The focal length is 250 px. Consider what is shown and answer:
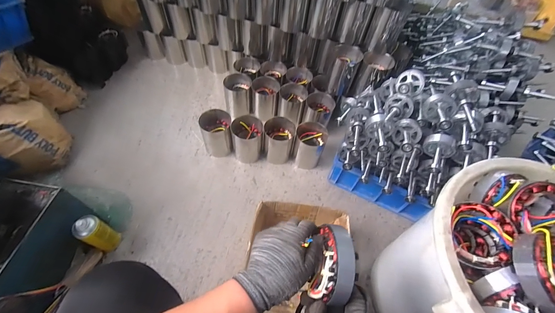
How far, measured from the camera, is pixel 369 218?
3.048ft

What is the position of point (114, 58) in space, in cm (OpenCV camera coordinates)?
(-79.0, -47.4, 122.3)

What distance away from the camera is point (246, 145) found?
961 mm

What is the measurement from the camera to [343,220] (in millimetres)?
776

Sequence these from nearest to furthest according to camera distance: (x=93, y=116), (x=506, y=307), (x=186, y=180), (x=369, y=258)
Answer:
1. (x=506, y=307)
2. (x=369, y=258)
3. (x=186, y=180)
4. (x=93, y=116)

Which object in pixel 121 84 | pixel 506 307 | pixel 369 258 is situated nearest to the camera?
pixel 506 307

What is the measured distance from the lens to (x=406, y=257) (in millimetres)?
580

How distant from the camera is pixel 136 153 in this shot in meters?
0.993

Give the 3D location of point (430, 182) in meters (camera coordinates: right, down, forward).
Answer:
(0.457, 0.078, 0.754)

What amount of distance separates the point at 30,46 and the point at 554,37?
2.898 metres

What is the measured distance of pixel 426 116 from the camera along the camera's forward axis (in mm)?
709

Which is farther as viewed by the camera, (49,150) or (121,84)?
(121,84)

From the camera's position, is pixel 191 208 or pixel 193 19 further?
pixel 193 19

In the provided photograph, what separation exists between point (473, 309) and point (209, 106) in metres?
1.117

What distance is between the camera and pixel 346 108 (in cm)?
92.0

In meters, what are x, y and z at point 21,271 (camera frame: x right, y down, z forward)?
(-0.572, 0.257, 0.562)

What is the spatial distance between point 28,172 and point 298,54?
1.099 m

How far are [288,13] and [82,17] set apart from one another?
2.916 feet

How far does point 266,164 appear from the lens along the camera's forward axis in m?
1.032

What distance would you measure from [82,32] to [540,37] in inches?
106.53

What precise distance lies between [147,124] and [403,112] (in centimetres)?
99.0

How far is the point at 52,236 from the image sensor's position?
2.068 ft

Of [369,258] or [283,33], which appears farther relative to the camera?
[283,33]
